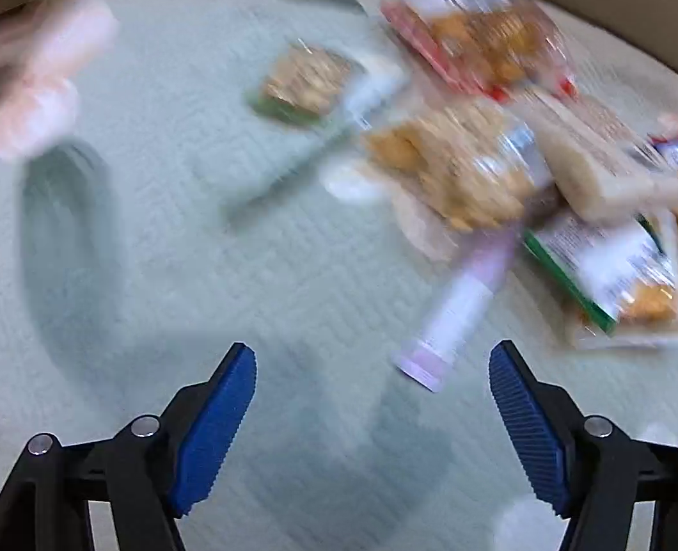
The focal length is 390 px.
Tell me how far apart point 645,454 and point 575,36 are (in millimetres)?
344

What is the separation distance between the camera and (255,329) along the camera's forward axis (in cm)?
18.5

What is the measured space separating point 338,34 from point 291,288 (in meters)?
0.177

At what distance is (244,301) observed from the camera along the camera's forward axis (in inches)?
7.38

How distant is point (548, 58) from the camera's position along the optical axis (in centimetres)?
19.1

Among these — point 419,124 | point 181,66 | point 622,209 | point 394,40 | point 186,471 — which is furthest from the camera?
point 394,40

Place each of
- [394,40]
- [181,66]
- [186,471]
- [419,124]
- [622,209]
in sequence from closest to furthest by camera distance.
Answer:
[186,471]
[622,209]
[419,124]
[181,66]
[394,40]

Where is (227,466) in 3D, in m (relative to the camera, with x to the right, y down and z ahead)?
(-0.054, 0.091, 0.168)

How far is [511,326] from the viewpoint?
19.8cm

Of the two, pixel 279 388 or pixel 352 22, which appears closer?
pixel 279 388

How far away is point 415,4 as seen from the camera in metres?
0.209

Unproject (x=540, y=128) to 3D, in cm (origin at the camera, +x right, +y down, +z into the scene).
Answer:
(10.7, -7.8, 18.0)

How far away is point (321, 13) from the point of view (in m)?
0.239

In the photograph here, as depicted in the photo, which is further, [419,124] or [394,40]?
[394,40]

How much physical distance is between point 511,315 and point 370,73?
171 mm

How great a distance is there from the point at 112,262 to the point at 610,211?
24.8 centimetres

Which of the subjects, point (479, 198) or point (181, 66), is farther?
point (181, 66)

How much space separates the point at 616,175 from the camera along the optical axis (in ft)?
0.492

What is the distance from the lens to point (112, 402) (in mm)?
167

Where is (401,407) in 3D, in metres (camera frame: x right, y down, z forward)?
(0.029, 0.064, 0.183)

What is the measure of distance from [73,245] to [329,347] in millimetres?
151

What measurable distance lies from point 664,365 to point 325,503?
0.776ft

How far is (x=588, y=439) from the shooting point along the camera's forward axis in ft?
0.217
